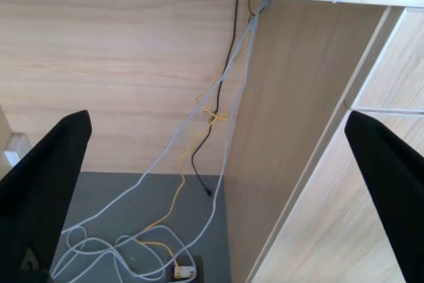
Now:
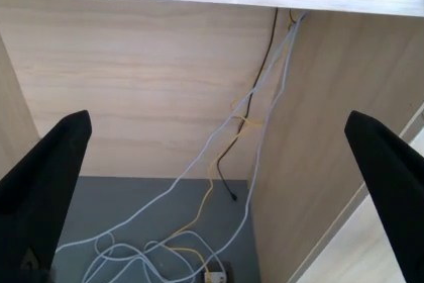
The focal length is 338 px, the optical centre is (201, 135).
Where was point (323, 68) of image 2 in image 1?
[276, 60]
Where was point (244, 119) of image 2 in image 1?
[213, 114]
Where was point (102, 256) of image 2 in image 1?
[73, 249]
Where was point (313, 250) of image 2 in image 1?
[266, 242]
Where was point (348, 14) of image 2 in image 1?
[294, 5]
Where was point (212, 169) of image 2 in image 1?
[183, 164]
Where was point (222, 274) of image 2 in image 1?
[192, 268]
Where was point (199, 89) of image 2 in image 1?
[167, 83]
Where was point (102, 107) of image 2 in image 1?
[73, 102]
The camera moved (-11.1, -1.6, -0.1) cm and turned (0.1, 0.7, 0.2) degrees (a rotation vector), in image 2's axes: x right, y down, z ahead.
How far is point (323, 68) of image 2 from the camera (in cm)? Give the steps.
Match in image 1: (276, 60)
Lens distortion: small
Corrected for the turn = (276, 60) rotated by (-0.1, -0.7, -0.2) degrees = (271, 61)
Shift in x = 271 - 323 = -52 px
Pixels from centre = 271 - 201 = 70 px
Depth = (focal length * move right - pixels from centre * move ahead) / shift = (338 * (-11.1) - 70 * (-0.1)) / (-52) = (-3751.8 - (-7)) / (-52) = -3744.8 / (-52) = 72.0 cm
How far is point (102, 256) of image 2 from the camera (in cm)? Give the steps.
Match in image 1: (73, 249)
Lens distortion: small
Corrected for the turn = (73, 249) rotated by (-0.1, -0.7, -0.2) degrees = (69, 251)
Shift in x = 69 - 102 = -33 px
Pixels from centre = 69 - 201 = -132 px
Depth = (focal length * move right - pixels from centre * move ahead) / shift = (338 * (-11.1) - (-132) * (-0.1)) / (-33) = (-3751.8 - 13.2) / (-33) = -3765 / (-33) = 114.1 cm
